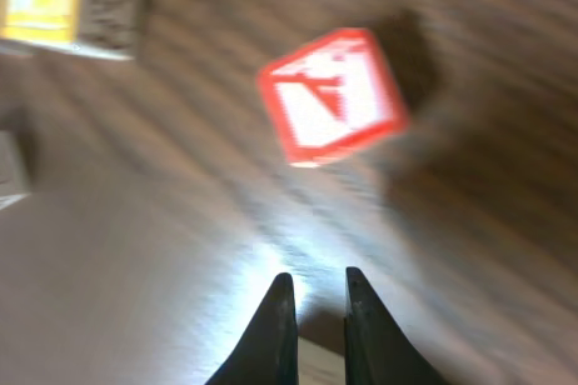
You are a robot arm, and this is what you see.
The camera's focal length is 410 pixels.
Question: To get the tool pointing straight at the cube at pixel 328,86, which way do I go and by how much?
Answer: 0.5 centimetres to the right, 4.4 centimetres up

Question: Along the approach axis only, how far from the fingertips to the cube at pixel 328,86?
Answer: 3.1 centimetres

